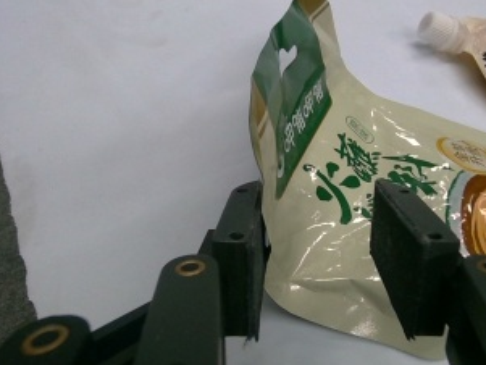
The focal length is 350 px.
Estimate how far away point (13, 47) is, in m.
0.169
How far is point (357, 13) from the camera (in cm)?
23.5
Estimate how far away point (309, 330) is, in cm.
12.1
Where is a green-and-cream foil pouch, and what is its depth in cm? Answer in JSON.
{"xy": [338, 138], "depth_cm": 15.8}
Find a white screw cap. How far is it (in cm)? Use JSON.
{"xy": [441, 31], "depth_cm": 20.8}
